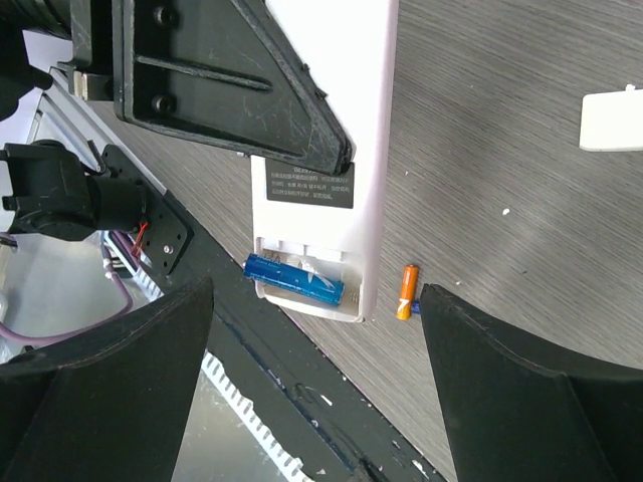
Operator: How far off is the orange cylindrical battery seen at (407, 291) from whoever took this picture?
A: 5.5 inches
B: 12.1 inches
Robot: B: 12.1 inches
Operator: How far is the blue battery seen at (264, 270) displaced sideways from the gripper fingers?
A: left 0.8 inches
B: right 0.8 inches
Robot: A: left 0.8 inches
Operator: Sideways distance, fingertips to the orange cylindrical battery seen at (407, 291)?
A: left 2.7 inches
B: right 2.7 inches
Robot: B: right 2.7 inches
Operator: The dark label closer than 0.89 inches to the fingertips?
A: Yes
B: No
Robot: B: No
